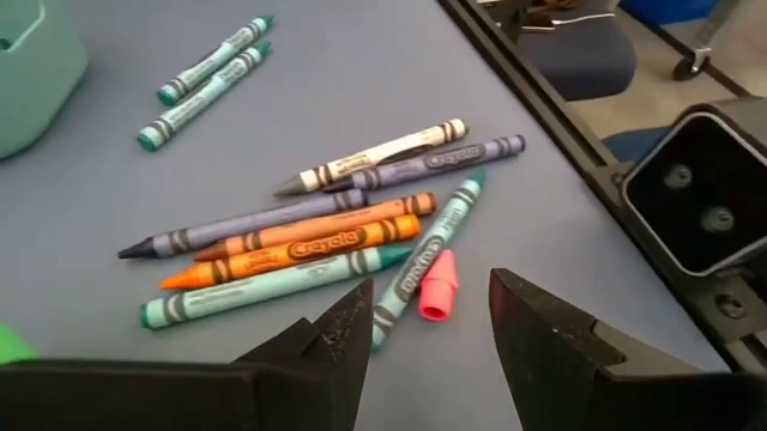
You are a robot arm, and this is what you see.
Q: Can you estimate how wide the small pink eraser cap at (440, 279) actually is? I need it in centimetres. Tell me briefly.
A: I'd say 1.1 centimetres.
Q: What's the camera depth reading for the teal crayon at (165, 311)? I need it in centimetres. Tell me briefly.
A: Approximately 12.3 centimetres.
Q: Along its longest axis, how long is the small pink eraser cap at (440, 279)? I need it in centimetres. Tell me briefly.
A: My estimate is 2.5 centimetres.
